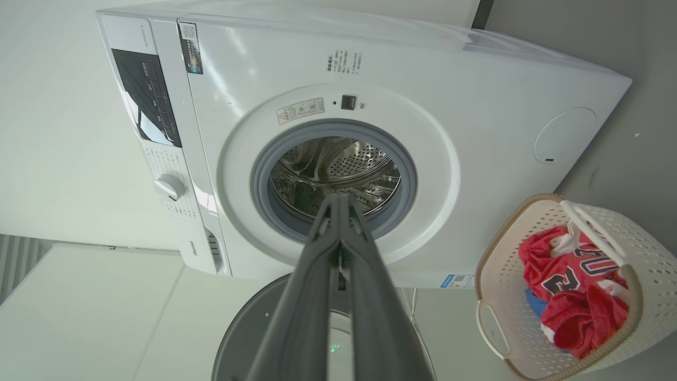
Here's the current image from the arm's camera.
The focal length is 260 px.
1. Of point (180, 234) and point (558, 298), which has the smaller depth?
Point (558, 298).
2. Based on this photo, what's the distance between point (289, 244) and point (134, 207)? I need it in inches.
45.6 in.
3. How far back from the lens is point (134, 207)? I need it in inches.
52.6 in.
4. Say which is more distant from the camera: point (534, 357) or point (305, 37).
Point (534, 357).
